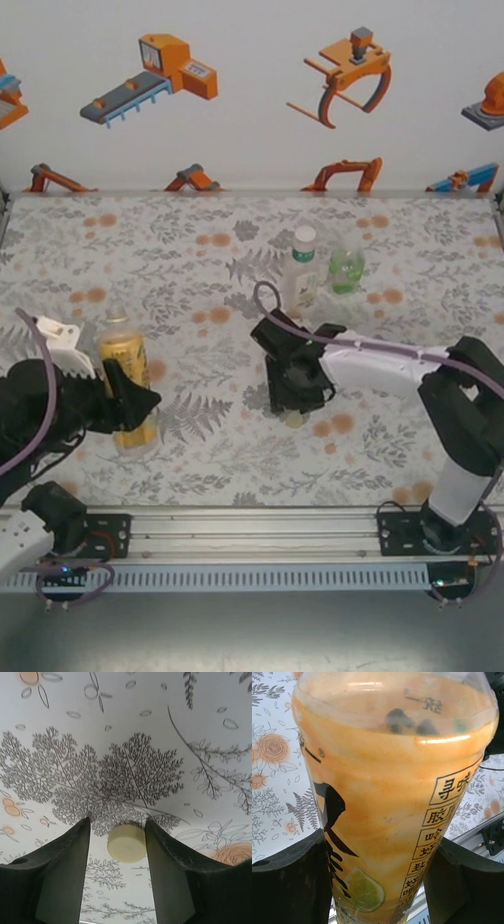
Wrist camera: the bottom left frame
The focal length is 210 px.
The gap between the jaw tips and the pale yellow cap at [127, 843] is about 1.5 cm.
